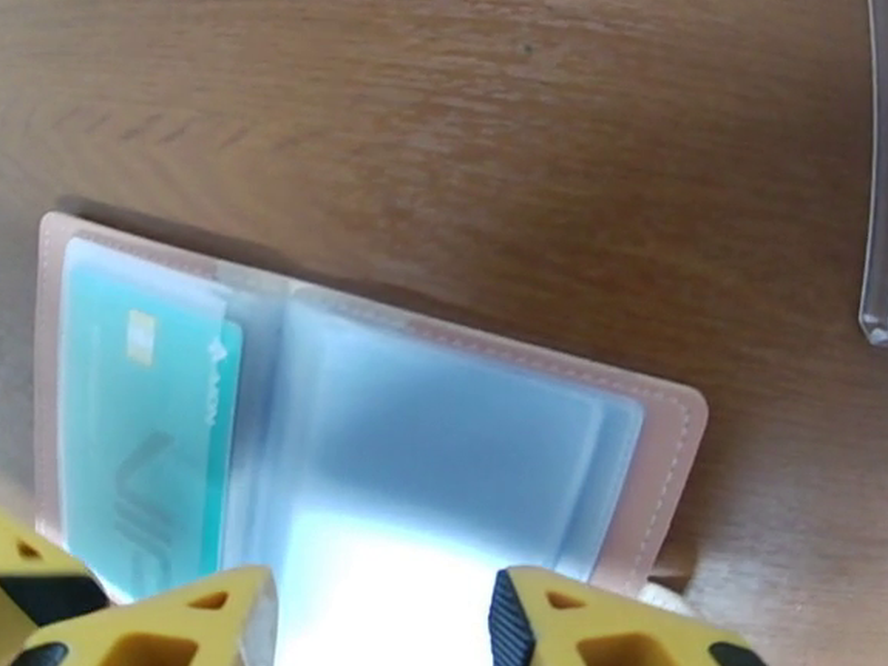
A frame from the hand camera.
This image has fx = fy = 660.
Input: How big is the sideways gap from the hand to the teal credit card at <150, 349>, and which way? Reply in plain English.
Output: Measured left/right from the fingertips, the teal credit card at <150, 349> sits 62 millimeters left.
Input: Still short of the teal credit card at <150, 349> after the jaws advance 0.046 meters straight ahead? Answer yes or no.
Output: Yes.
